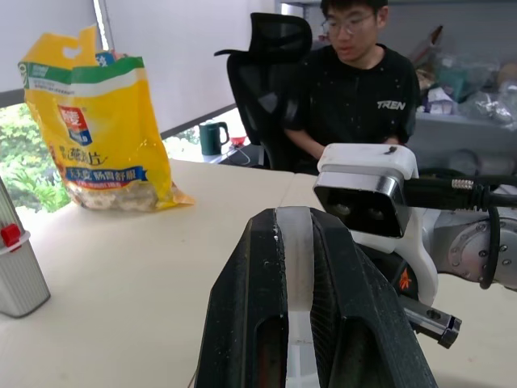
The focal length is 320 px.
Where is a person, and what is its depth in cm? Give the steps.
Pixel: (355, 73)
Edges: (279, 87), (411, 64)
Size in pixels = √((411 - 279)² + (87 - 64)²) = 134 px
Real size ≈ 41.1 cm
Distance = focal length · real size / size in pixels = 320 · 41.1 / 134 = 98.1 cm
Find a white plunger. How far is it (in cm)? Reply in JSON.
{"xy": [292, 267], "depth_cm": 8.2}
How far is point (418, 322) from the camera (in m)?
0.149
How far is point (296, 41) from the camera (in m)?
1.096
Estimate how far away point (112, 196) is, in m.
0.525
